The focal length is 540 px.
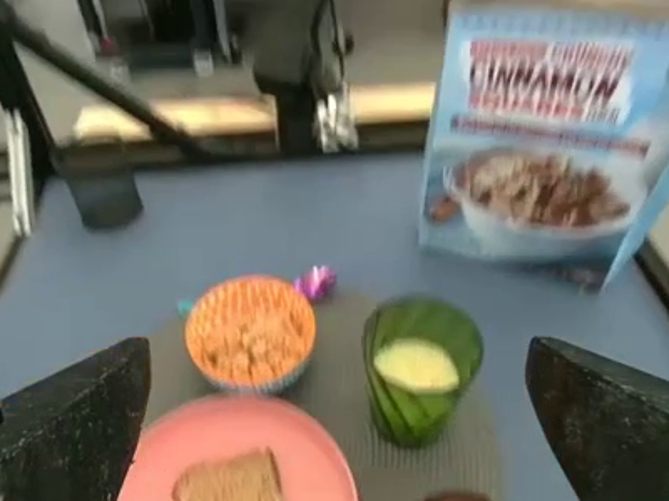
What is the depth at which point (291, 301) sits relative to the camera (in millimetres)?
521

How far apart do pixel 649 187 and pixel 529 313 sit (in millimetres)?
159

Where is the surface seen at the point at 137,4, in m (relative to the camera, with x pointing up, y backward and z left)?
(1.230, -2.634, 0.984)

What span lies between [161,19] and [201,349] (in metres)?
2.805

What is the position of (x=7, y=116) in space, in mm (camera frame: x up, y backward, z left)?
(175, -666, 426)

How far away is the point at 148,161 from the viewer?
0.748 meters

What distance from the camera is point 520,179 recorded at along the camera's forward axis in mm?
538

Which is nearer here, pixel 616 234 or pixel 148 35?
pixel 616 234

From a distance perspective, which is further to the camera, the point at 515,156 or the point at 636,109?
the point at 515,156

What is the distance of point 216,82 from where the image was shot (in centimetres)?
279.2

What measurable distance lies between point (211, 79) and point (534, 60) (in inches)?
103.17

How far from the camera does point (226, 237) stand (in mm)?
654

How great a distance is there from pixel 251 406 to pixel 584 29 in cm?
39.6

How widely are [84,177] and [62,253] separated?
0.098 m

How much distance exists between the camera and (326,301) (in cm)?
58.1

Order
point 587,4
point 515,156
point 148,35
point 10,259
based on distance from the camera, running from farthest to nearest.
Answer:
point 148,35, point 10,259, point 515,156, point 587,4

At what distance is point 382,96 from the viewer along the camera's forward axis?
0.875m

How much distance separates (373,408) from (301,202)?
33.1 centimetres

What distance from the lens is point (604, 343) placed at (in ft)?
1.791

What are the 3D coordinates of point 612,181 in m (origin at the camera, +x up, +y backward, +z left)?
(0.061, -0.507, -0.247)

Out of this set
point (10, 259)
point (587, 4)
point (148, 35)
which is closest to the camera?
point (587, 4)

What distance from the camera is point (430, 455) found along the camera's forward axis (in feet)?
1.509

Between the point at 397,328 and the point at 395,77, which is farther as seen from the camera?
the point at 395,77
